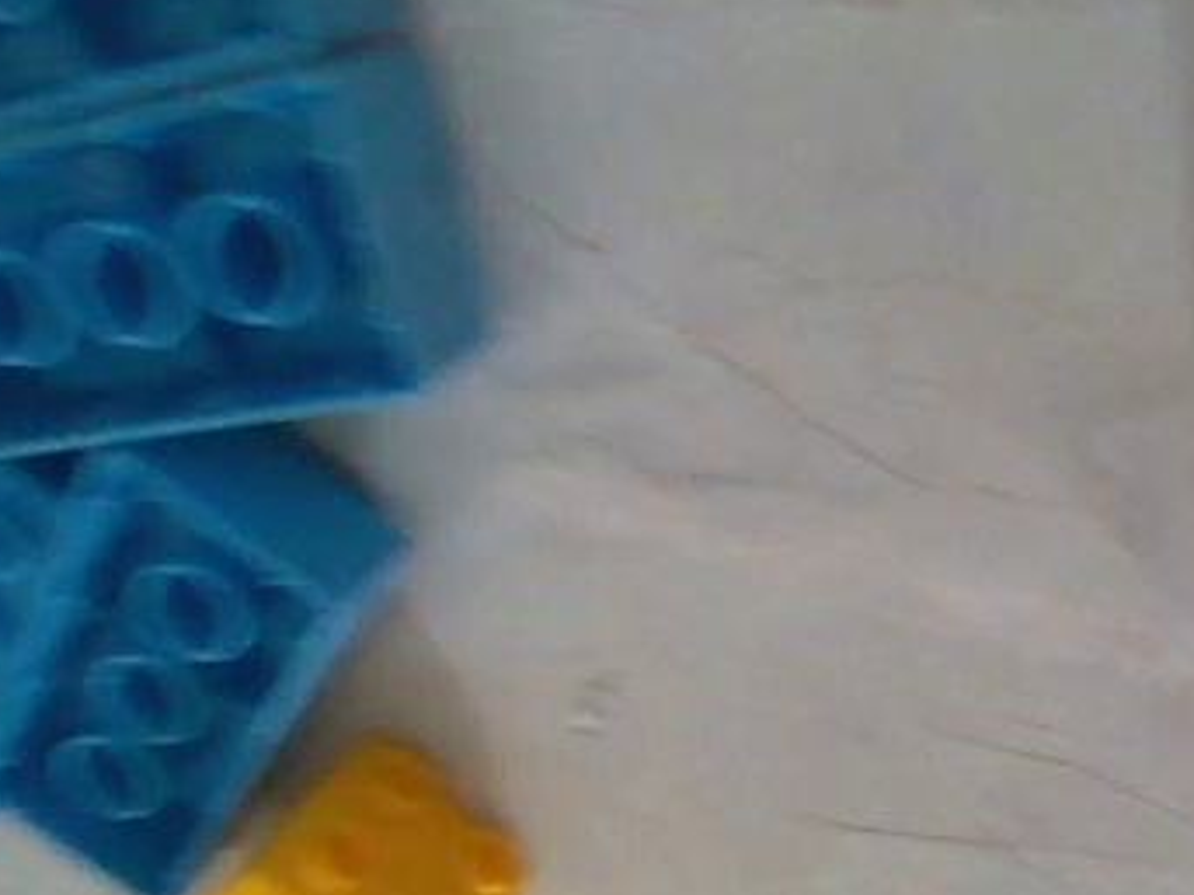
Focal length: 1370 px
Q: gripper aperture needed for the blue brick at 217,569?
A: 1.3 in
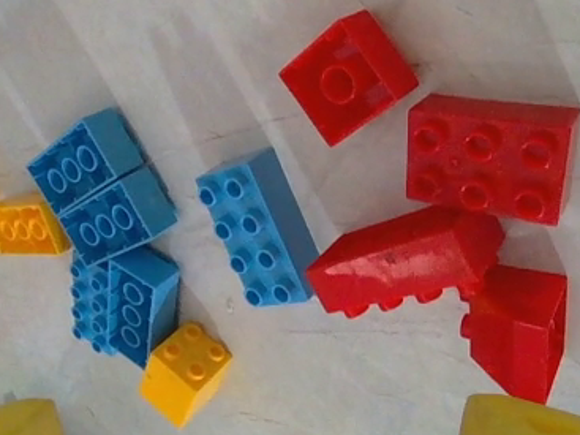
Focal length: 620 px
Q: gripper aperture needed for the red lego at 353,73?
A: 1.4 in
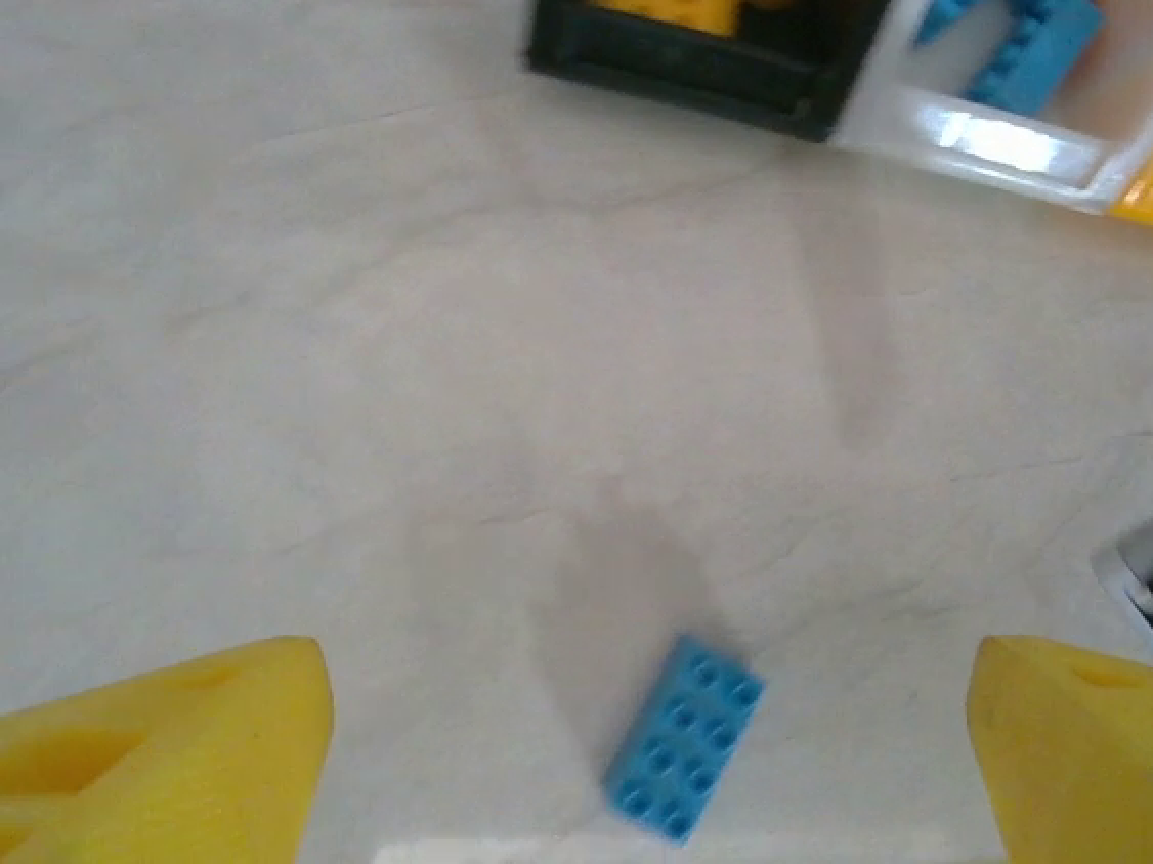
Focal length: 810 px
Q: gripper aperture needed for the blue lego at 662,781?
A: 1.3 in
